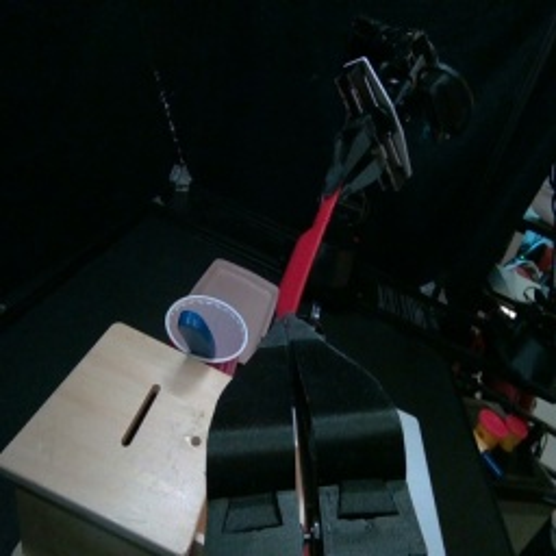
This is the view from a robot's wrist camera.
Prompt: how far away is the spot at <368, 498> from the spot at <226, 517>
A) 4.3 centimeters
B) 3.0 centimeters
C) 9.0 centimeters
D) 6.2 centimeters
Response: B) 3.0 centimeters

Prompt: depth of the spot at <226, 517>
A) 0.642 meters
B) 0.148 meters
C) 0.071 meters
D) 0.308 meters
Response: C) 0.071 meters

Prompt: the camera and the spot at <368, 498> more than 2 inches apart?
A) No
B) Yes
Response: B) Yes

